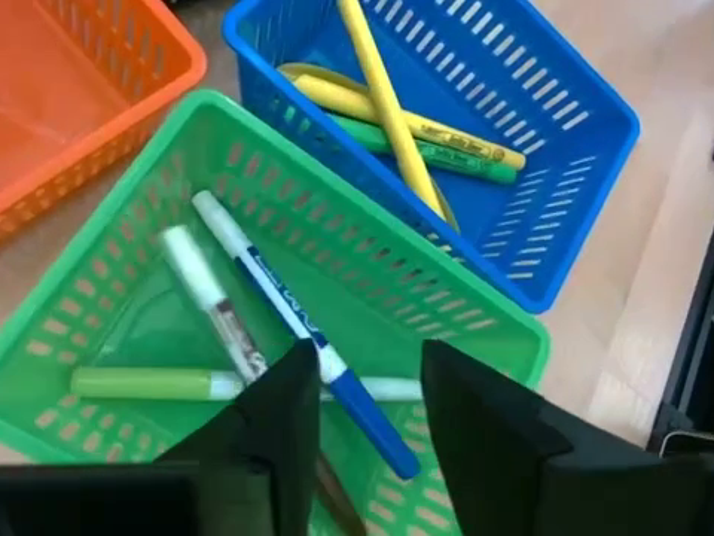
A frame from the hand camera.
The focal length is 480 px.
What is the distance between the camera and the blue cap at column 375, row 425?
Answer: Approx. 179 millimetres.
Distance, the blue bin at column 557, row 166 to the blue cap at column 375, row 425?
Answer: Approx. 155 millimetres.
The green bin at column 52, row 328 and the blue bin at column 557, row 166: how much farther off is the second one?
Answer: Approx. 111 millimetres.
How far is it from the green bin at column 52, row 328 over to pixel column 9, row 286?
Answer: Approx. 48 millimetres.
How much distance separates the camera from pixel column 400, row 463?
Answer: Approx. 181 millimetres.
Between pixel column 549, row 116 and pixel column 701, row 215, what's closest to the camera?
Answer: Pixel column 549, row 116.
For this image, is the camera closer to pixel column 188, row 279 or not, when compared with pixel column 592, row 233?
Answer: Yep.
